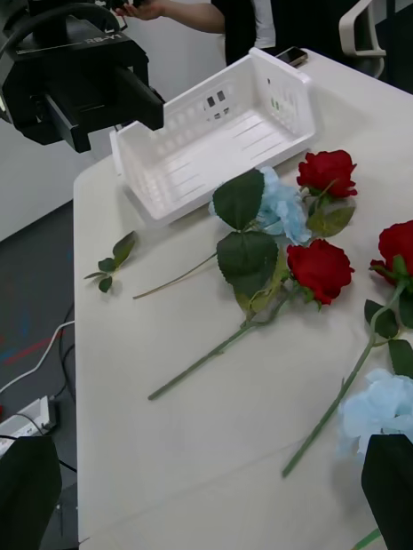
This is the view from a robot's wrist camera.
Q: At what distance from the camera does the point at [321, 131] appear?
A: It's 60.9cm away.
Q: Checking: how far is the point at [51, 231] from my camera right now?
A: I'd say 246.1cm.
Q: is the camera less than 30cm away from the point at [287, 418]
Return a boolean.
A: False
